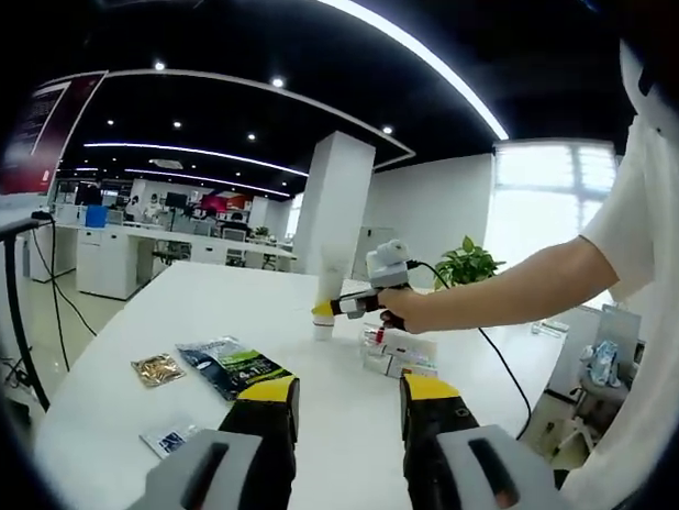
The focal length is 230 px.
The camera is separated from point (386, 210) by 382 centimeters.
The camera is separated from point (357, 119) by 265 centimeters.
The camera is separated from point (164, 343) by 25 centimeters.
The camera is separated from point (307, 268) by 294 centimeters.
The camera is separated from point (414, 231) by 322 centimeters.
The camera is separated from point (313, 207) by 306 centimeters.
